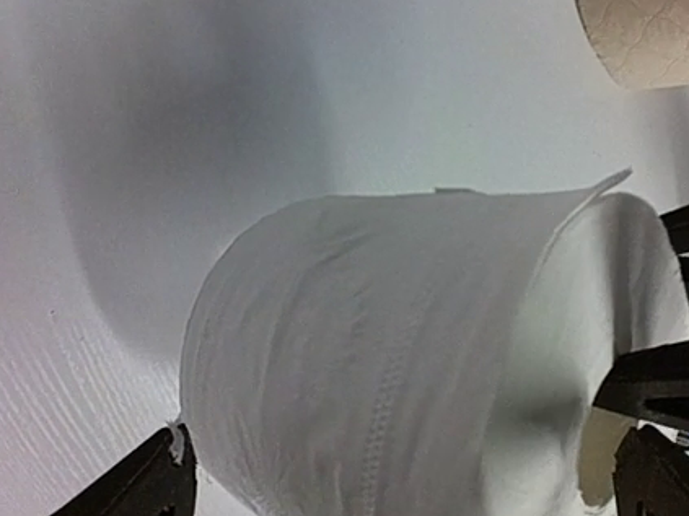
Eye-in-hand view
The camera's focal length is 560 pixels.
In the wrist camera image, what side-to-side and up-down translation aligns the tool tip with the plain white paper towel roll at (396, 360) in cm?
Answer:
Left: 0.2 cm, up: 1.9 cm
